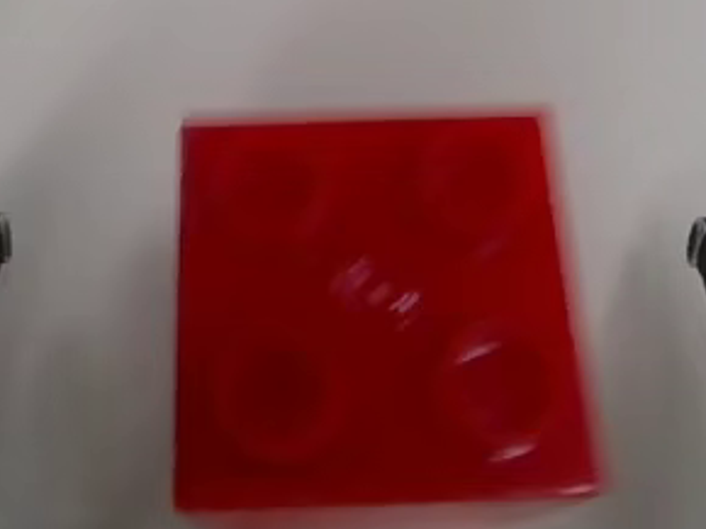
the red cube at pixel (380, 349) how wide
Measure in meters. That'd be about 0.03 meters.
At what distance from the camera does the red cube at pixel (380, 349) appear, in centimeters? About 8 centimeters from the camera.
